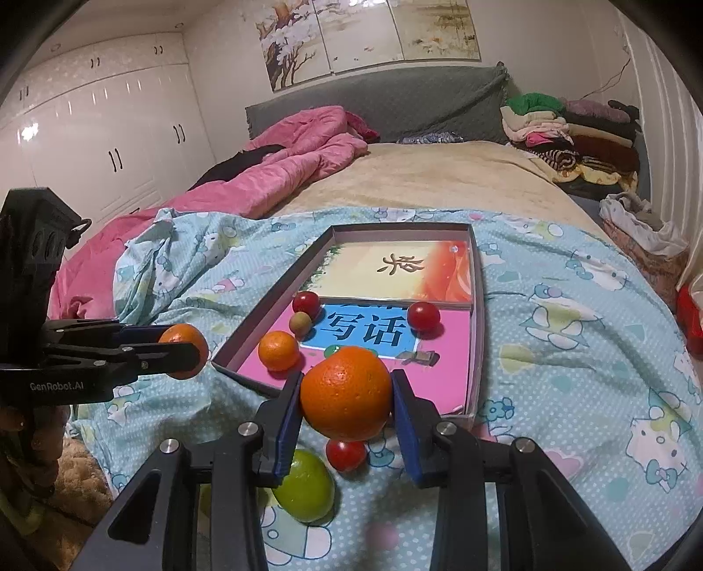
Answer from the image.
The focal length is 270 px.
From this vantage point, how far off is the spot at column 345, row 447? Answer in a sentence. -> That's 16.7 centimetres.
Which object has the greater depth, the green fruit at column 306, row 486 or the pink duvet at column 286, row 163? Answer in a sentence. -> The pink duvet is more distant.
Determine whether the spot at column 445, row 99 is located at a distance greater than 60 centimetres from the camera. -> Yes
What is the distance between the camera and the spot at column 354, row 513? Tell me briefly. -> Maybe 14.4 centimetres.
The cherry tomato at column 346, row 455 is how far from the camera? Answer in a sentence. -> That's 16.4 centimetres.
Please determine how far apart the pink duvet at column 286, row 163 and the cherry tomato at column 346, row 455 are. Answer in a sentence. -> I get 91.9 centimetres.
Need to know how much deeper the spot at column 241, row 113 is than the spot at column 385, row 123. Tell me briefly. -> Something like 33.6 centimetres.
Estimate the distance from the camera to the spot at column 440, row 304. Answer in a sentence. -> It's about 26.5 centimetres away.
